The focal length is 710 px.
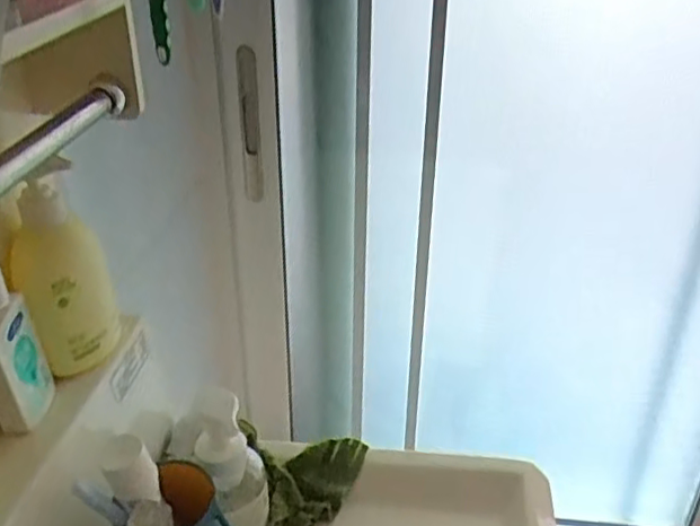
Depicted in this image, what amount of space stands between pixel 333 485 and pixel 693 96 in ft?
2.18

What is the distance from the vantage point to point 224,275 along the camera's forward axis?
1.12 m

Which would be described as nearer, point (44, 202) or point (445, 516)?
point (44, 202)

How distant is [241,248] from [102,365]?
1.688 ft

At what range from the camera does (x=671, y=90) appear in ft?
2.74

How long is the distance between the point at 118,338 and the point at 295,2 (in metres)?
0.48

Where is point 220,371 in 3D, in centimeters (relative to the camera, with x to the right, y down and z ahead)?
(-22.8, 19.2, 126.2)

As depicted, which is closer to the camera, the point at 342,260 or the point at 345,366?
the point at 342,260

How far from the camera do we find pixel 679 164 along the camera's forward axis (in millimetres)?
1059

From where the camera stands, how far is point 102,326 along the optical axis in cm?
57.9

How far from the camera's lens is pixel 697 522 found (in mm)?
1267

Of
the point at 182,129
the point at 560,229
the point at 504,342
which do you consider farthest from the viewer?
the point at 504,342

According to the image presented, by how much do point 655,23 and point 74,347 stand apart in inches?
22.65

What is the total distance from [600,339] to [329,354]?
54.4 cm

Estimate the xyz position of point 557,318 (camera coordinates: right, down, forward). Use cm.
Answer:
(37.9, 10.2, 128.1)

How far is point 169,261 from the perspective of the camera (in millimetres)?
1117

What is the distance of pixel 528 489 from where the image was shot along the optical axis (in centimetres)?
66.9

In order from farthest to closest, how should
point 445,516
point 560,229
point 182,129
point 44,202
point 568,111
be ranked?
point 560,229, point 182,129, point 568,111, point 445,516, point 44,202

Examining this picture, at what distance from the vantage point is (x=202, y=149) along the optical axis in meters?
0.96

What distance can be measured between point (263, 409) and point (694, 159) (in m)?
0.84

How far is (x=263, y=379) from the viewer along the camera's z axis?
1.26 metres

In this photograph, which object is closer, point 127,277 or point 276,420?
point 127,277

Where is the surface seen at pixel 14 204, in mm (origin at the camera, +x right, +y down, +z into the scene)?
(-238, -41, 515)
